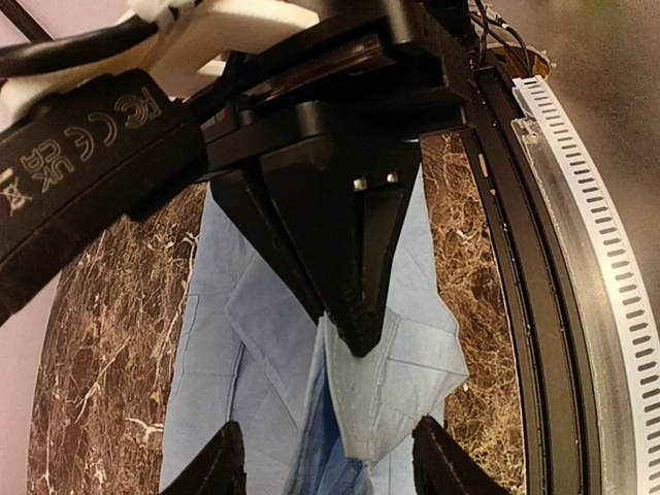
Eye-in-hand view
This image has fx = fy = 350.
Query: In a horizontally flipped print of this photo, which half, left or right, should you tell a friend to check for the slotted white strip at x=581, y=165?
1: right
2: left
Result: 2
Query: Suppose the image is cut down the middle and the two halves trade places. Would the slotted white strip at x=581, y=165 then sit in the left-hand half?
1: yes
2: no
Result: 1
